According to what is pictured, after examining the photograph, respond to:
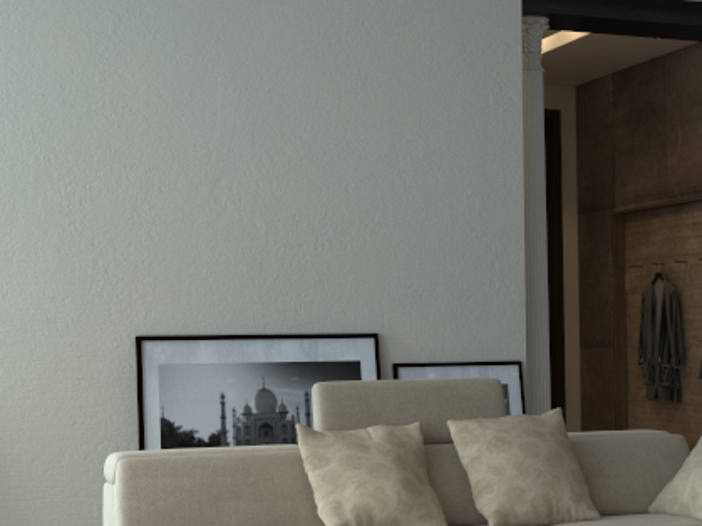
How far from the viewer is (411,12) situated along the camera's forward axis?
7563mm

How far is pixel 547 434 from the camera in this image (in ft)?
19.1

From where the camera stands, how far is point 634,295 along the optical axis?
10.4 meters

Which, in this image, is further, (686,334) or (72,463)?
(686,334)

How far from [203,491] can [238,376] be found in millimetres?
1706

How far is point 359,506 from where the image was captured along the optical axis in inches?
212

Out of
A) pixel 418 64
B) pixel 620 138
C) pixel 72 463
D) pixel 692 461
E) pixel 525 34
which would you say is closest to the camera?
pixel 692 461

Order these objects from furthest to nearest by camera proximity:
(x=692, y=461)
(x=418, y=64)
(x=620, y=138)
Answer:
(x=620, y=138) → (x=418, y=64) → (x=692, y=461)

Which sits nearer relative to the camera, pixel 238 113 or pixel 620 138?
pixel 238 113

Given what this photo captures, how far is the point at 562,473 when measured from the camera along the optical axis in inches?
225

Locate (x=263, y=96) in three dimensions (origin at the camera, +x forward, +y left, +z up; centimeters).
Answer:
(730, 42, 81)

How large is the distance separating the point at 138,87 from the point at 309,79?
0.84 meters

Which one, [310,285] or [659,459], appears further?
[310,285]

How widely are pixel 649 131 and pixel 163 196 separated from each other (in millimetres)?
4143

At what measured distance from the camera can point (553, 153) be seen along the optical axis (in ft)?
36.1

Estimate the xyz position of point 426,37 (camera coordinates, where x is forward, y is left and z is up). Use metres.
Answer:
(7.58, -0.39, 1.15)

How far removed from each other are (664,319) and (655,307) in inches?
7.8

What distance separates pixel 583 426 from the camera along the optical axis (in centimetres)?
1092

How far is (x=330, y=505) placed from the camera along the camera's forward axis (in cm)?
539

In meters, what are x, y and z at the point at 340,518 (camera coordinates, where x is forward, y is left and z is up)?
(5.36, 0.03, -0.91)

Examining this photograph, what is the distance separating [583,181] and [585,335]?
45.1 inches

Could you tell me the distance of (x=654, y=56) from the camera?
32.4 feet

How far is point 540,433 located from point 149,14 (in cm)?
284
